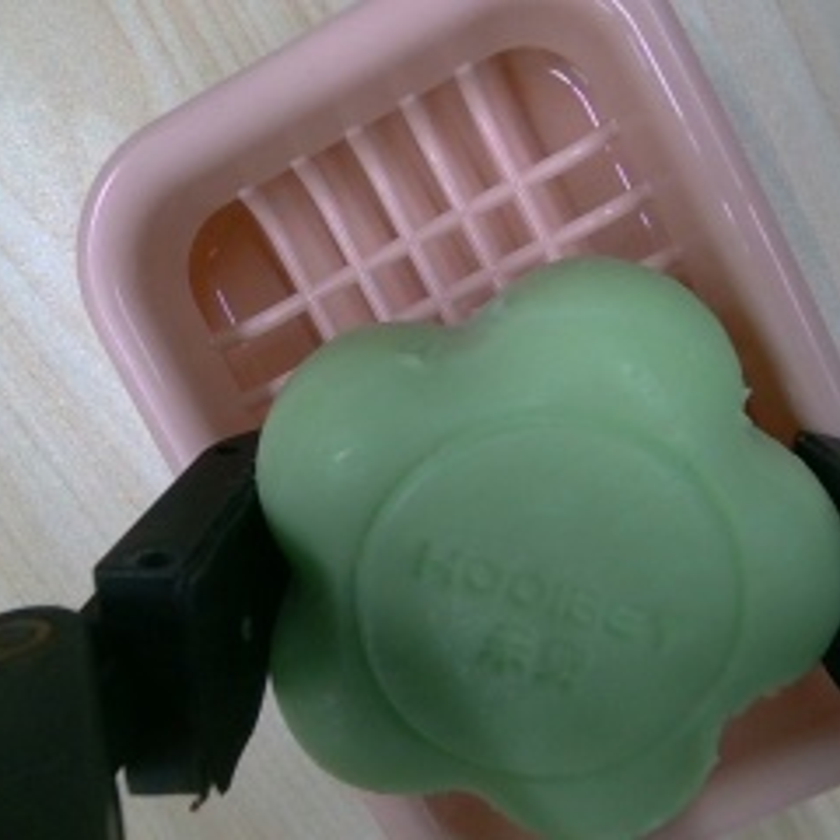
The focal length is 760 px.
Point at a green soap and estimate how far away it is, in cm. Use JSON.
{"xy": [565, 544], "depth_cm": 6.6}
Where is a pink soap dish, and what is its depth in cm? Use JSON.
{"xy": [463, 141], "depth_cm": 11.5}
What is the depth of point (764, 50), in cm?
12.1
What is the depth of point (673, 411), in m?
0.066
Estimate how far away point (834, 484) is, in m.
0.081
